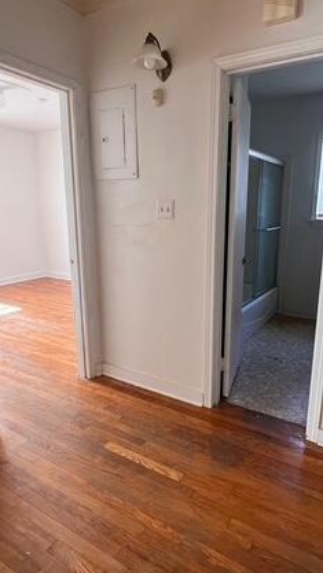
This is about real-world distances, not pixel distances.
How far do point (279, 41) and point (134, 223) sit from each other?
1.29 metres

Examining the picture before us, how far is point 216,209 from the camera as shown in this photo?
2041 mm

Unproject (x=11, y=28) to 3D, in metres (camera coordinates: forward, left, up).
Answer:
(1.94, 0.79, 1.37)

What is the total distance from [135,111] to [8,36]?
75 centimetres

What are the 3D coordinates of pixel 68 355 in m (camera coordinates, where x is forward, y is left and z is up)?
(3.20, 0.82, -0.61)

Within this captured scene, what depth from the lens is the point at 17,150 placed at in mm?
5941

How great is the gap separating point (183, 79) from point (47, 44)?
84 cm

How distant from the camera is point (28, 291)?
5.45m

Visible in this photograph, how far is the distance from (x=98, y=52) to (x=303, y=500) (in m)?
2.79

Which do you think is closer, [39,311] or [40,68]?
[40,68]

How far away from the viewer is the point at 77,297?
2.63 meters

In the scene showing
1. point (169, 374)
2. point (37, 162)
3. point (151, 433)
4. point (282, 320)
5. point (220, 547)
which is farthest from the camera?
point (37, 162)

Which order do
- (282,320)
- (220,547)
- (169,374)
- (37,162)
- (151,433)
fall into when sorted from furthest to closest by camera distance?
(37,162) → (282,320) → (169,374) → (151,433) → (220,547)

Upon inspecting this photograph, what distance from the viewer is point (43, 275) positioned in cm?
658

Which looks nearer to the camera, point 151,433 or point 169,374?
point 151,433

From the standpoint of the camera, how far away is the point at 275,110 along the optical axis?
405 cm

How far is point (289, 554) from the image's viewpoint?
135 cm

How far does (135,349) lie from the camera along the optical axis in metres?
2.62

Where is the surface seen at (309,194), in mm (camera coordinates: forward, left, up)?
(3963, -1701, 1053)

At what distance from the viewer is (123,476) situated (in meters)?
1.77

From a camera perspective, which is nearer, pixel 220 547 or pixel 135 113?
pixel 220 547

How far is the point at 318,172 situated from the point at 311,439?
301cm

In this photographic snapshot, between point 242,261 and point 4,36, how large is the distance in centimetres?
188
